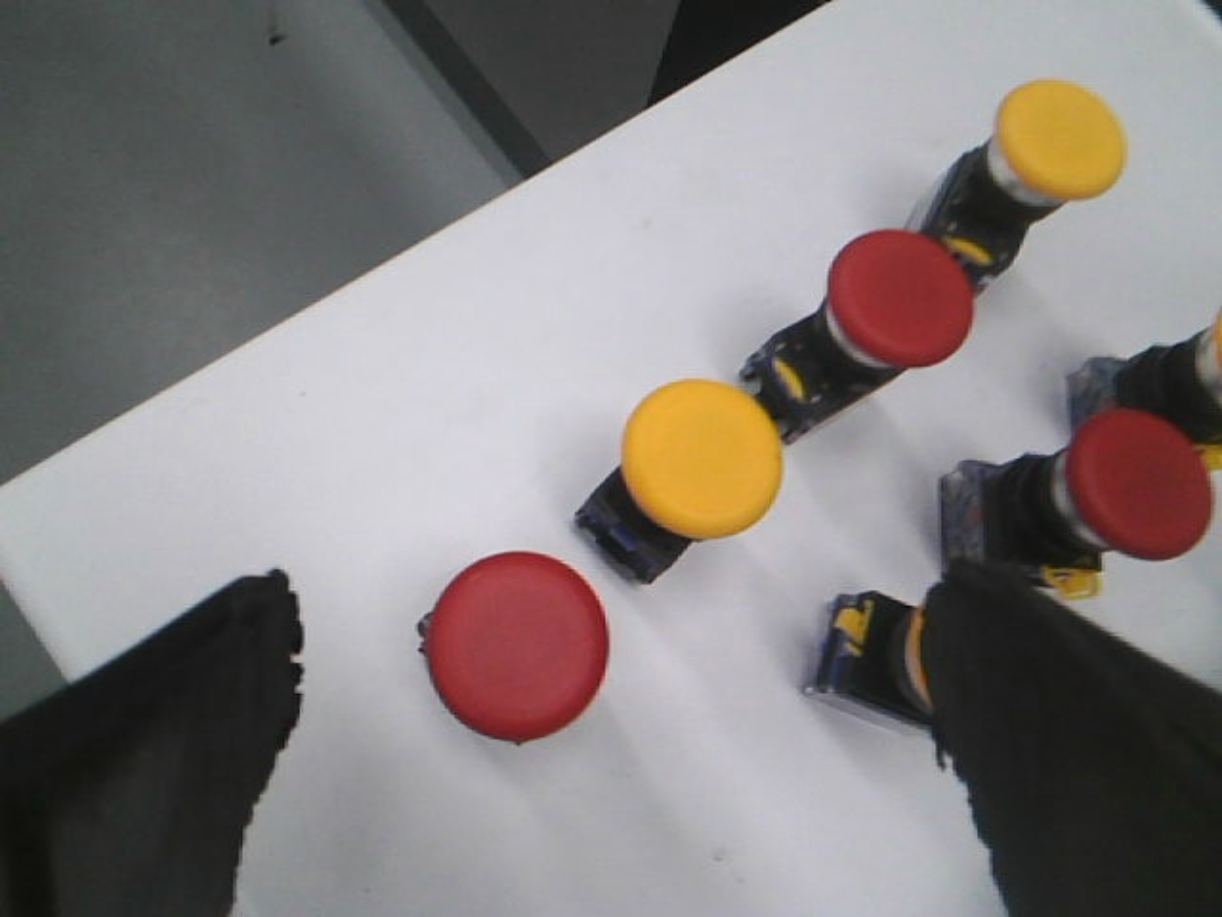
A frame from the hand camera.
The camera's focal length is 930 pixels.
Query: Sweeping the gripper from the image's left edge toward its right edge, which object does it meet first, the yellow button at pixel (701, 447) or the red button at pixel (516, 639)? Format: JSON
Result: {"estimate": "the red button"}
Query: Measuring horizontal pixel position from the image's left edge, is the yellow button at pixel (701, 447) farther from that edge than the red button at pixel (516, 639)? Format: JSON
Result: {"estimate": "yes"}
